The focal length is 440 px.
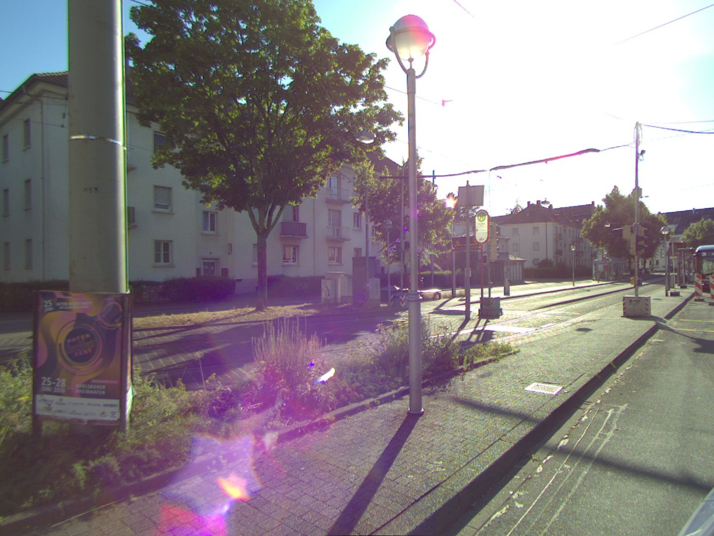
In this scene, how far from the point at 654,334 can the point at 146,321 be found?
43.8 ft

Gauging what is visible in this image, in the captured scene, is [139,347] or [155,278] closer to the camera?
[139,347]

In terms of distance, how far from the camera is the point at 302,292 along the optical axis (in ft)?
90.7

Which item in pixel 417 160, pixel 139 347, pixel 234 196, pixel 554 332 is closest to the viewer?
pixel 417 160

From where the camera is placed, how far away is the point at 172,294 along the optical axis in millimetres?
21359

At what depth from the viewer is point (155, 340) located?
10583 mm

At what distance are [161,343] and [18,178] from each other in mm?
20093

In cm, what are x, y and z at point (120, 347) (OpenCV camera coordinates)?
(-501, 161, 964)

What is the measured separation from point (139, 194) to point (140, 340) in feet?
52.0

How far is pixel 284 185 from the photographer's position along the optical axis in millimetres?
18283

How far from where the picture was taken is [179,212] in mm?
25704

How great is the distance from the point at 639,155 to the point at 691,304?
8.59 m

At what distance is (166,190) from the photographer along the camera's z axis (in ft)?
83.1

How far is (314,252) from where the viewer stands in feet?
111

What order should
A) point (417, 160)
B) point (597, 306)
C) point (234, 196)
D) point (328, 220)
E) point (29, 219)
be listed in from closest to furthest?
point (417, 160) → point (234, 196) → point (597, 306) → point (29, 219) → point (328, 220)

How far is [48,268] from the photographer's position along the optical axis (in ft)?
68.8

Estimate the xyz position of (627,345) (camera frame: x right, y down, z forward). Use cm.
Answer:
(490, 135, 783)

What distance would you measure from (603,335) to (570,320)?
4368 millimetres

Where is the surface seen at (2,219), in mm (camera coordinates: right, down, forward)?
(-20155, -2641, 26121)

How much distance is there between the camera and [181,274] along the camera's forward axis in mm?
25820

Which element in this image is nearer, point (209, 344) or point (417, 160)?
point (417, 160)

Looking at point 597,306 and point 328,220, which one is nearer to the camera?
point 597,306

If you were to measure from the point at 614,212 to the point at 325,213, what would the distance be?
56.1 m
